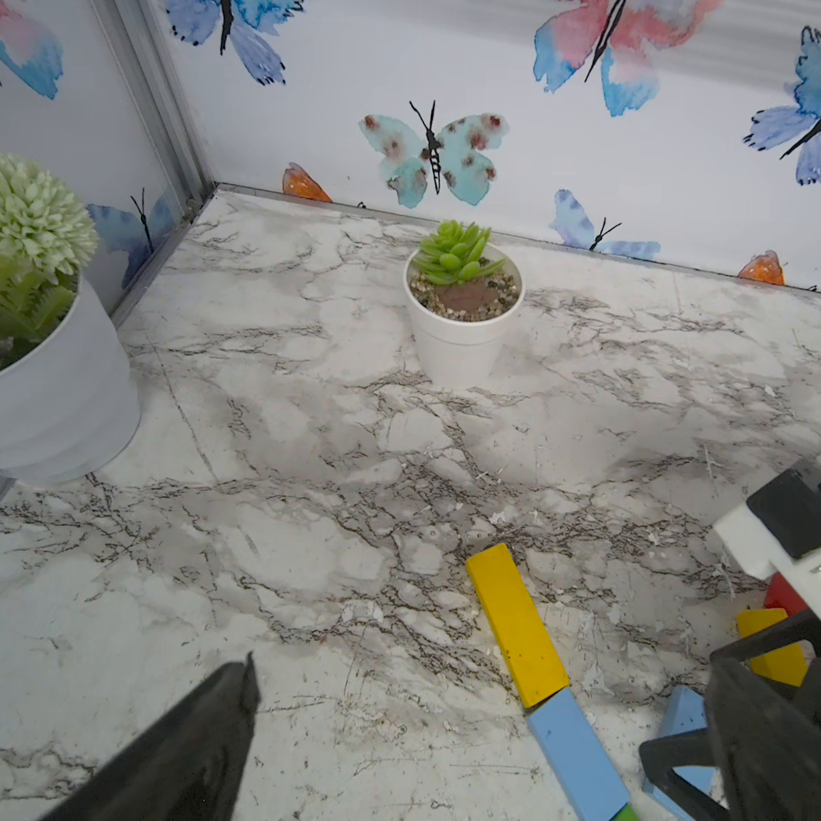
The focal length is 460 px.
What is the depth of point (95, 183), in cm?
42.0
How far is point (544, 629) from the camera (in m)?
0.294
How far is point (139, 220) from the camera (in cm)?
47.4
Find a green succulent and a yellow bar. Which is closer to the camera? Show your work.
Green succulent: at (448, 258), depth ≈ 31.9 cm
Yellow bar: at (530, 657), depth ≈ 28.5 cm
Depths: 28.5 < 31.9
Closer to the camera: yellow bar
